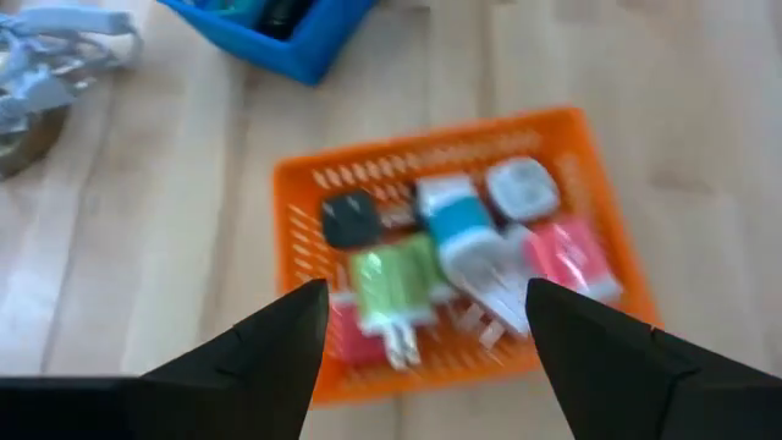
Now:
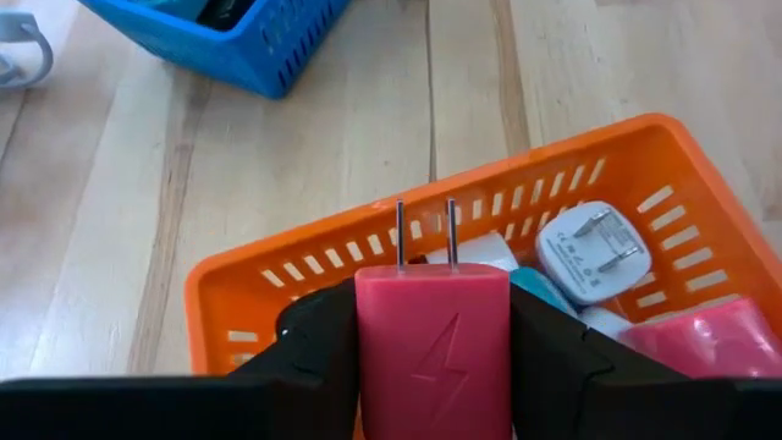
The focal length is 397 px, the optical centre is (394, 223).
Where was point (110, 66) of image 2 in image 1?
[181, 54]
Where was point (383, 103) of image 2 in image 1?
[391, 91]
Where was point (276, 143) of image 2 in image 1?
[312, 118]
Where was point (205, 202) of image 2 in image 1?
[260, 159]
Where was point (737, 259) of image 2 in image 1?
[599, 195]
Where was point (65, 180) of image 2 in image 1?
[153, 140]
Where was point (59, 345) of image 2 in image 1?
[159, 254]
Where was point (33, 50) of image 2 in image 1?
[124, 40]
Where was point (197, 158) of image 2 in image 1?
[252, 127]
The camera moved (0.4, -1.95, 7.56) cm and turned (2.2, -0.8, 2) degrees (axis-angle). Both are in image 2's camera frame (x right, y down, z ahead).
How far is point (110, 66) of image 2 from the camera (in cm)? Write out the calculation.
Same point in image 1: (181, 54)
Lens distortion: small
With the camera's turn undone = (181, 54) rotated by (-2.2, 0.8, -2) degrees = (186, 80)
Disparity in x = 186 - 110 = 76 px
Pixels from centre = 186 - 394 = -208 px
Depth = (focal length * move right - pixels from centre * move ahead) / disparity = (397 * 0.4 - (-208) * 7.56) / 76 = (158.8 - (-1572.48)) / 76 = 1731.28 / 76 = 22.8 cm
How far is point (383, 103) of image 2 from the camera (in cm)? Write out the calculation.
Same point in image 1: (391, 91)
Lens distortion: small
With the camera's turn undone = (391, 91) rotated by (-2.2, 0.8, -2) degrees = (392, 108)
Disparity in x = 392 - 383 = 9 px, too small to triangulate
Depth ≈ 20.0 cm
